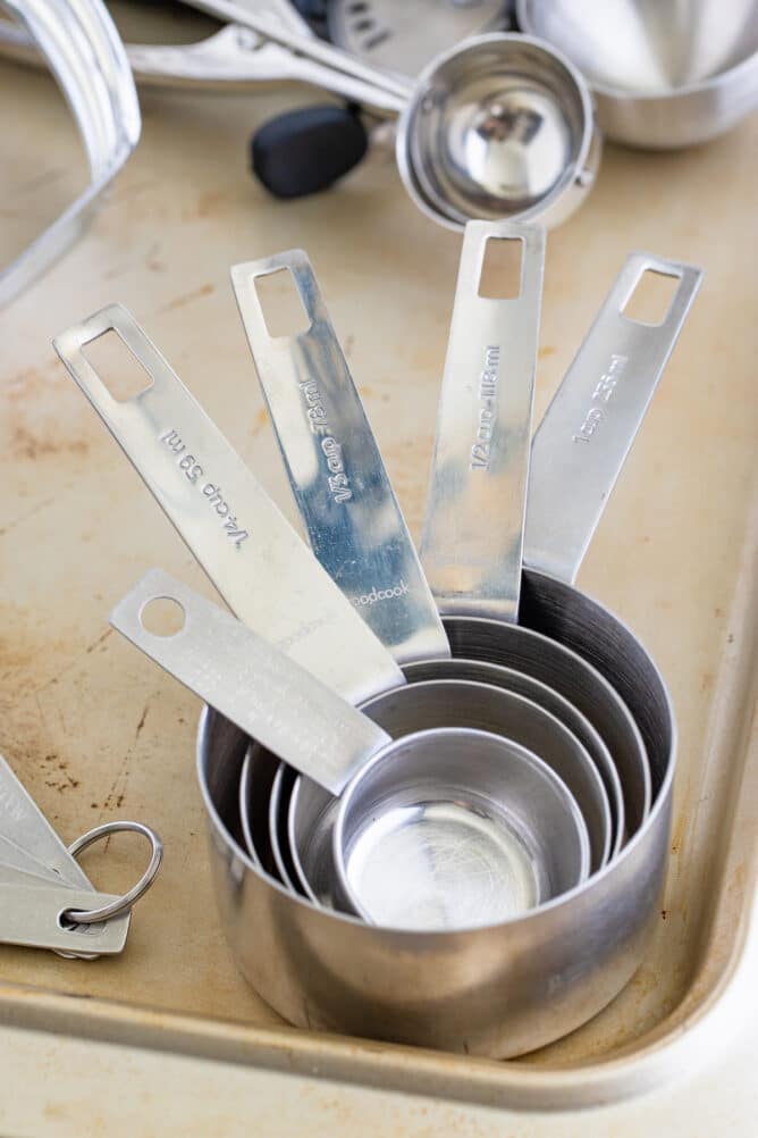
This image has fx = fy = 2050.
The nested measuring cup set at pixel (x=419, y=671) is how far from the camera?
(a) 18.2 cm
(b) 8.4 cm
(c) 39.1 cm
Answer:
c
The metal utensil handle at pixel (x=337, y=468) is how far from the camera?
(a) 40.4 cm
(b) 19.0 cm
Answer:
a
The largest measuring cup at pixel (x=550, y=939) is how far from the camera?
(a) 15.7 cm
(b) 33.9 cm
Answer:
b
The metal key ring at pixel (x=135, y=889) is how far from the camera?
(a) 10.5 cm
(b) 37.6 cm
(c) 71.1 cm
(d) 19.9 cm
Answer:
b
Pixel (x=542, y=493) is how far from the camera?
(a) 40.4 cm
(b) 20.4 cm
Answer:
a
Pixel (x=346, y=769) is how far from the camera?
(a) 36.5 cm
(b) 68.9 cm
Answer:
a
